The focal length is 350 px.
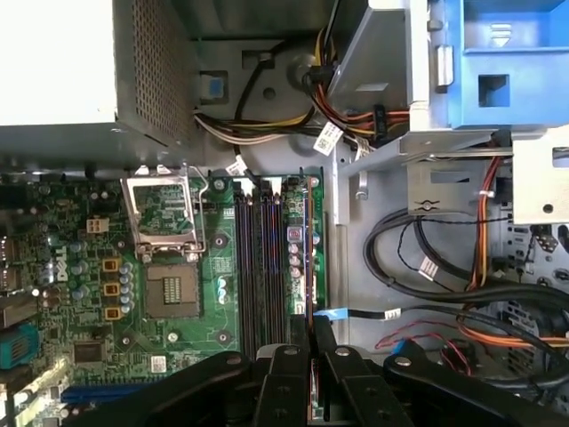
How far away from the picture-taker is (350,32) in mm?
158

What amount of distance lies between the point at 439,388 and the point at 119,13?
0.532 ft

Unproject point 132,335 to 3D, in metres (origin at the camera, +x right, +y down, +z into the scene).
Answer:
(-0.119, 0.092, 0.271)

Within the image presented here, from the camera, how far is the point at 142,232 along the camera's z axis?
0.262m

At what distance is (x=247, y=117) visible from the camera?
0.905 feet

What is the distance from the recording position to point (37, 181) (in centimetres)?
26.4

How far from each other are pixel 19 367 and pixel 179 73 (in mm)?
247

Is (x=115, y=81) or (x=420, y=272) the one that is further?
(x=420, y=272)

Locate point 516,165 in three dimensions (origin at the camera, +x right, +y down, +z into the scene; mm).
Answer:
(85, -19, 127)

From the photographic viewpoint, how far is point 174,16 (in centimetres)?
20.8

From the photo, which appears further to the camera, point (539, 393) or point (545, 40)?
point (539, 393)

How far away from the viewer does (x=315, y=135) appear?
26.8 centimetres

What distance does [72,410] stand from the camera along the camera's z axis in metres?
0.268

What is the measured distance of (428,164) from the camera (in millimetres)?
229

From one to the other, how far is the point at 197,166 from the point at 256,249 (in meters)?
0.077

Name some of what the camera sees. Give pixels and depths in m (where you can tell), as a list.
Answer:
- ram (310, 268)
- green motherboard (170, 294): 0.269 m

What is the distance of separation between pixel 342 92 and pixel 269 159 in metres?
0.084

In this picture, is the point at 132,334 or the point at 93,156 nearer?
the point at 93,156
